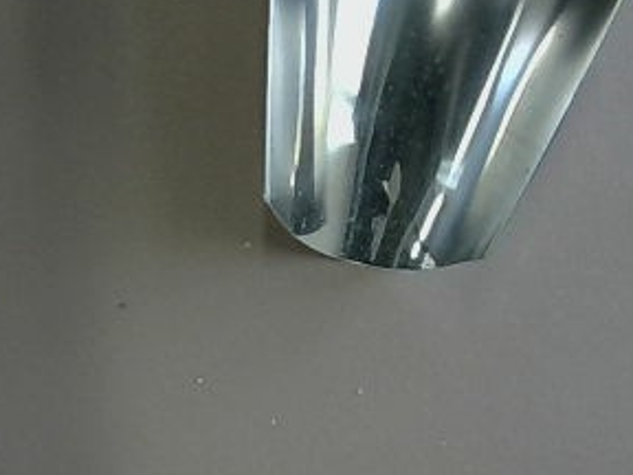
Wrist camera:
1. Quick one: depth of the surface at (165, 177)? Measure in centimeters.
Approximately 31.0 cm
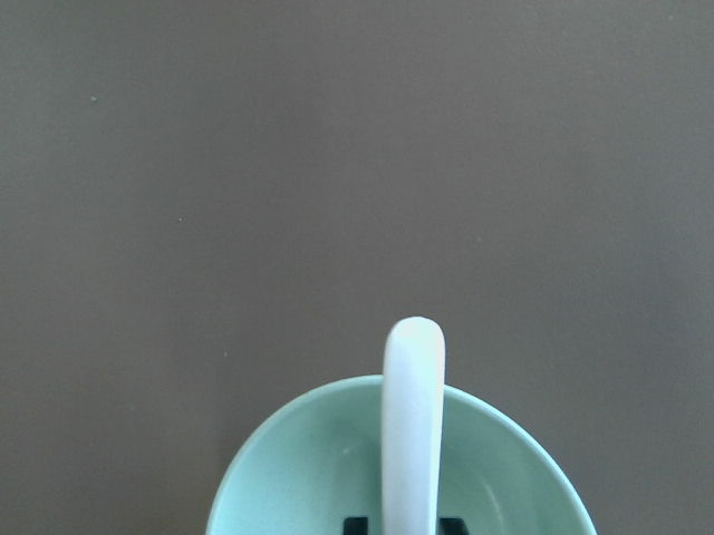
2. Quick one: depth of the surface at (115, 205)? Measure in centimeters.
Approximately 28.4 cm
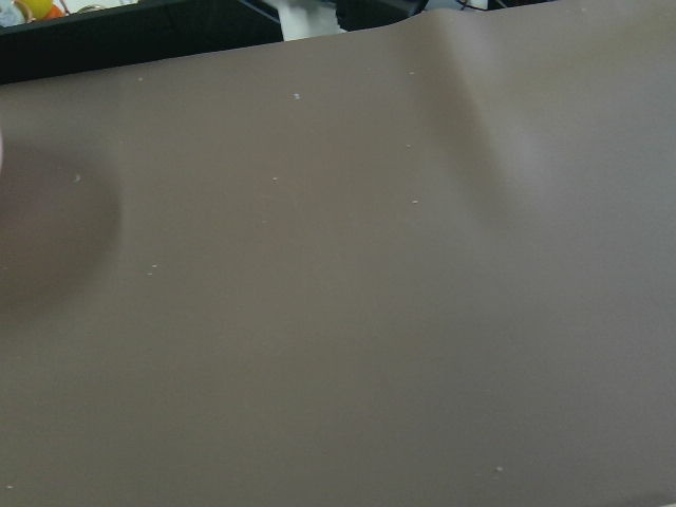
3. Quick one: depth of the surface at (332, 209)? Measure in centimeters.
Approximately 41.7 cm
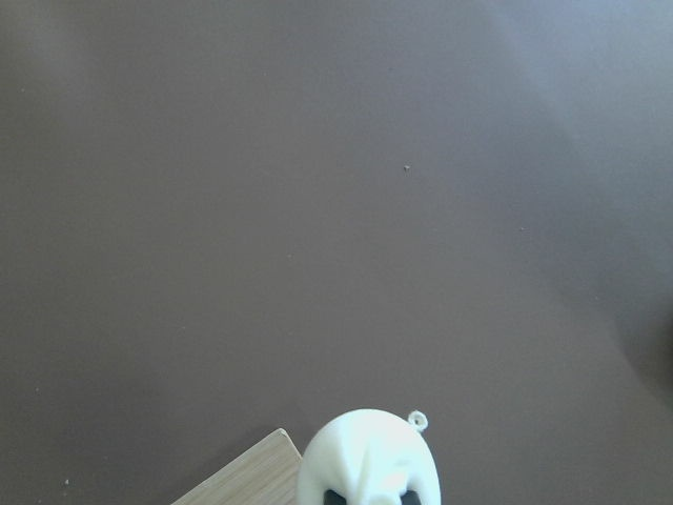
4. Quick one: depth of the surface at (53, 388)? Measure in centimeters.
Approximately 26.8 cm
